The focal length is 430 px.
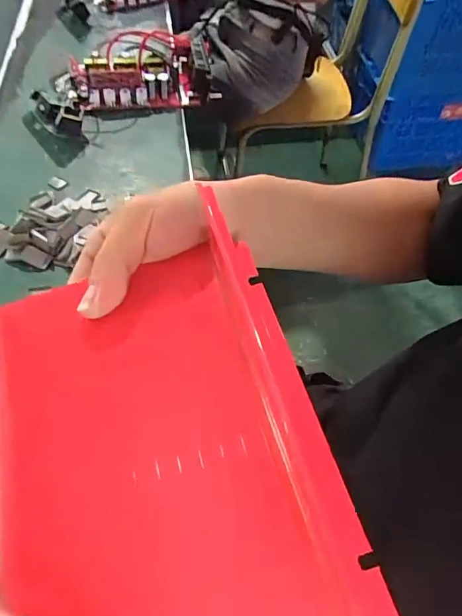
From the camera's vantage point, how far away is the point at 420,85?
1262mm

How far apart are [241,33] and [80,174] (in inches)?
34.71

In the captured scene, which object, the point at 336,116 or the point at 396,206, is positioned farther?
the point at 336,116

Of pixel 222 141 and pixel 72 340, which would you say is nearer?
pixel 72 340

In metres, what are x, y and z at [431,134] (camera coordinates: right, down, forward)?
(0.676, -0.583, 1.446)

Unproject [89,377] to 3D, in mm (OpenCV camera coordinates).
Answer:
(-72, 36, 219)

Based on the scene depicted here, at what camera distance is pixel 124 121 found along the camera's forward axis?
2.132ft

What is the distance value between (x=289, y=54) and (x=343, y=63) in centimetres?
43.3

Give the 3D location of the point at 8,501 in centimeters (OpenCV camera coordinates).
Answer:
(-9.8, 8.5, 19.0)

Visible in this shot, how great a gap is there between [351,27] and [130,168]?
0.761 meters

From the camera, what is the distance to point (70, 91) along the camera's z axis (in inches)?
25.60

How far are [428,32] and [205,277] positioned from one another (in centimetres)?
119.8

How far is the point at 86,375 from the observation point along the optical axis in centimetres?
22.0

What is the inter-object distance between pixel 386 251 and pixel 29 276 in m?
0.363

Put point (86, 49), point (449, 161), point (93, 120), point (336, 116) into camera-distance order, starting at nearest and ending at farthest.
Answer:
point (93, 120) < point (86, 49) < point (336, 116) < point (449, 161)

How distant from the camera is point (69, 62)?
69.6cm

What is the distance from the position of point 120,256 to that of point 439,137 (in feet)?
5.084

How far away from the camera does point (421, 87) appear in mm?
1268

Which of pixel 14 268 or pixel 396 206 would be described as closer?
pixel 396 206

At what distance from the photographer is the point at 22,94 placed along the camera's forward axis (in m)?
0.650

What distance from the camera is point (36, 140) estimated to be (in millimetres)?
605

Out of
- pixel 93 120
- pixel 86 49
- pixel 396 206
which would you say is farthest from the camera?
pixel 86 49

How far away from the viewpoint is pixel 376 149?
1434mm
